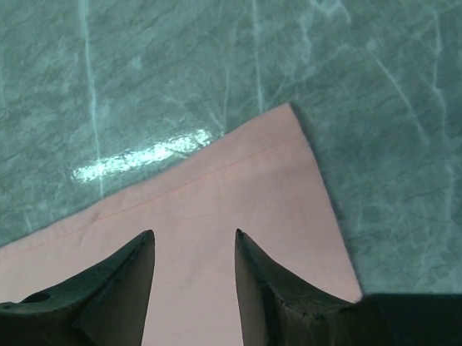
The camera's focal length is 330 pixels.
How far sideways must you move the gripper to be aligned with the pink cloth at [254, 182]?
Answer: Right 3.7cm
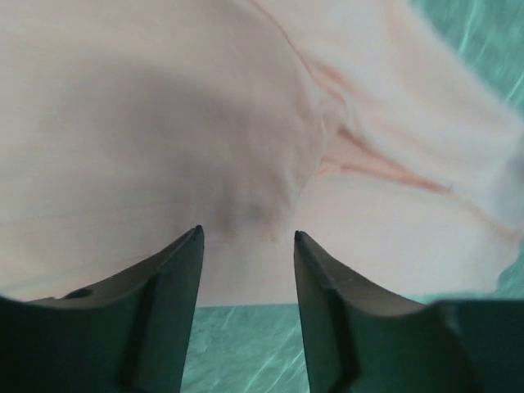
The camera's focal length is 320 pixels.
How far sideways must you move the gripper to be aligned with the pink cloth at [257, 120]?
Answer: Right 0.3cm
